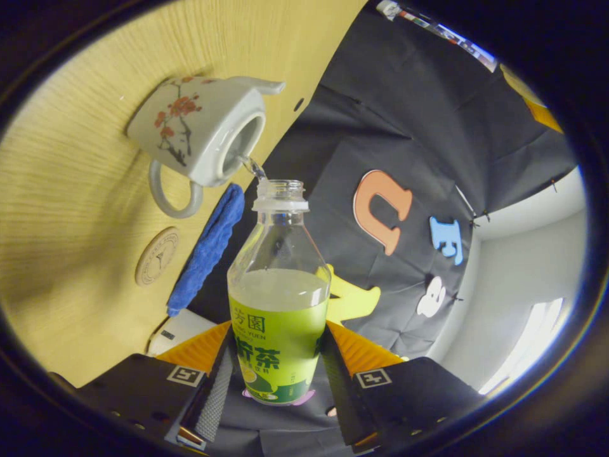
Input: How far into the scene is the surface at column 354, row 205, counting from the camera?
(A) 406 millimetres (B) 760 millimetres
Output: (B)
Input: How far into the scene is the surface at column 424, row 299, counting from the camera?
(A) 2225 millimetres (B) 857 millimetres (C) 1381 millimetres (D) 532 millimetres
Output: (B)
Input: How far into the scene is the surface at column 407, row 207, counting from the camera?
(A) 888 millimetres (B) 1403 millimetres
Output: (A)
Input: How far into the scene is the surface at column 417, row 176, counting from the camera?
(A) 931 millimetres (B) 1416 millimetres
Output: (A)
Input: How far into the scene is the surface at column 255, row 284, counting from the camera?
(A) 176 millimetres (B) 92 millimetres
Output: (B)
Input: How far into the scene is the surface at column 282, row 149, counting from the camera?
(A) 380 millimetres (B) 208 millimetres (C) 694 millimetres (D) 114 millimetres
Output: (C)
